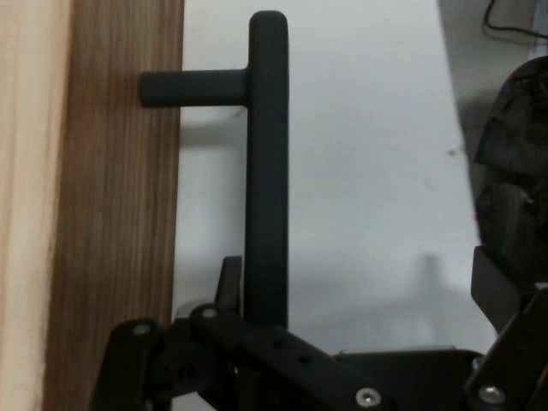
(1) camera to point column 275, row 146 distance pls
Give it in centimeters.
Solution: Close to 18.1 centimetres.
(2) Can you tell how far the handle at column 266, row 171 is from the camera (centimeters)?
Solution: Roughly 17.8 centimetres from the viewpoint.
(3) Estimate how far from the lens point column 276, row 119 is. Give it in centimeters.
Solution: Estimated at 18.4 centimetres.
